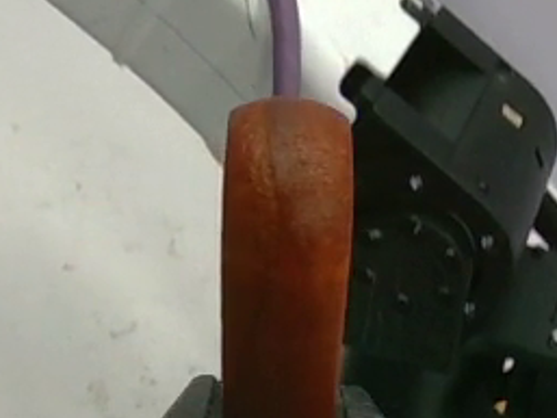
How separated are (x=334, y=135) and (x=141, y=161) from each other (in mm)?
626

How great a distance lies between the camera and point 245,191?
0.101 m

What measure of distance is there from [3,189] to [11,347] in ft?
0.444

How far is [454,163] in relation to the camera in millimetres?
250

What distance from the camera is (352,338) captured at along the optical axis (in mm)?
273

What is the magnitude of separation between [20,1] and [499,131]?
632 mm

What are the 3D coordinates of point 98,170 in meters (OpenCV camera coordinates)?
(-0.132, -0.027, 0.703)

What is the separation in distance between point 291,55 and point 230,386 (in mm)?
152

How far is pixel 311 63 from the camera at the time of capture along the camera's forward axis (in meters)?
0.253

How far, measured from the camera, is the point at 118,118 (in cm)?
74.8

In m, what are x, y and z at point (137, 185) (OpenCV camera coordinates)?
(-0.104, -0.016, 0.703)

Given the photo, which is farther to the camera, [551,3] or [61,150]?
[551,3]

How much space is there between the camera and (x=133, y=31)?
0.267 meters

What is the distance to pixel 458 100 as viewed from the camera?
0.884ft

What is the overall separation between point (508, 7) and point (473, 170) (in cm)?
75.0

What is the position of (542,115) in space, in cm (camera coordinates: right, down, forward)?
(8.1, -2.8, 28.8)

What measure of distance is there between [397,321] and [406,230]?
2.9 centimetres

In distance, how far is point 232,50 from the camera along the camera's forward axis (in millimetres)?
258

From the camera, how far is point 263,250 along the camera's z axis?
10.1 centimetres
